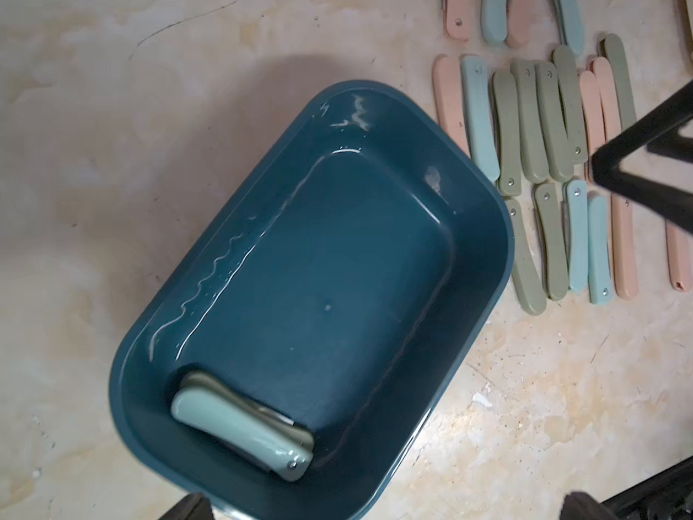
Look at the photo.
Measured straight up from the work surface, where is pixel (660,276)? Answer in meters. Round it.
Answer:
0.00m
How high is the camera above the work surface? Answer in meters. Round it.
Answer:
0.28m
